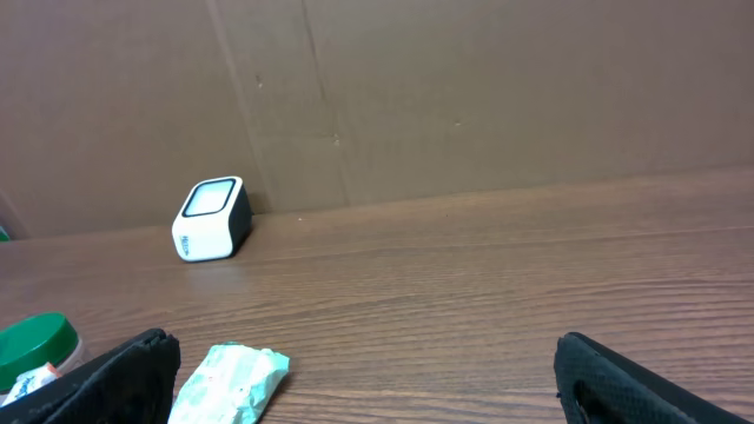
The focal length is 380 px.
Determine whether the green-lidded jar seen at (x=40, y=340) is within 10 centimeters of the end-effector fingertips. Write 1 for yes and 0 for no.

0

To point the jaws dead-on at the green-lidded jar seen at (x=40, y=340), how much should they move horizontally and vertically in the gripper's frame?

27.1 centimeters to the left, 15.2 centimeters down

